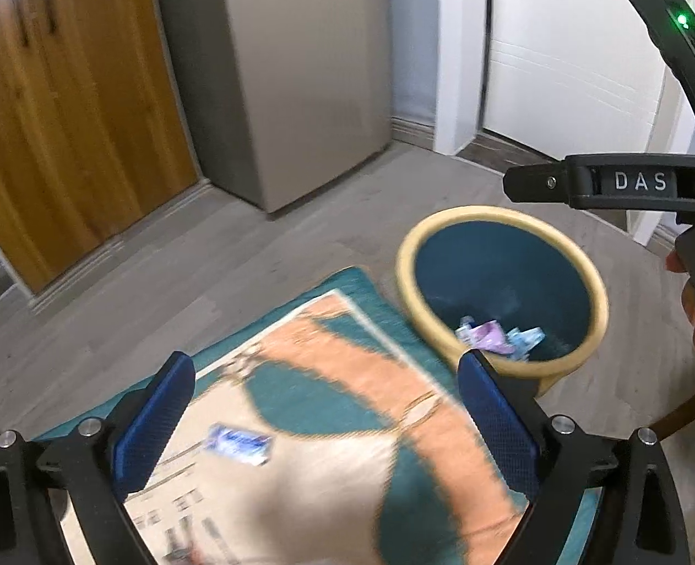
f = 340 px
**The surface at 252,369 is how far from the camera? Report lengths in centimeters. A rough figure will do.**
32 centimeters

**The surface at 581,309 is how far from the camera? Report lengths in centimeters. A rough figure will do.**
35 centimeters

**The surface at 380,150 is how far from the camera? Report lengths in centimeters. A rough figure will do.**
113 centimeters

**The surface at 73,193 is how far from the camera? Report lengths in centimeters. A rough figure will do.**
58 centimeters

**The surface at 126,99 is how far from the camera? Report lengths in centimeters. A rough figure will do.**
58 centimeters

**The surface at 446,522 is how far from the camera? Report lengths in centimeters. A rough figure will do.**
21 centimeters

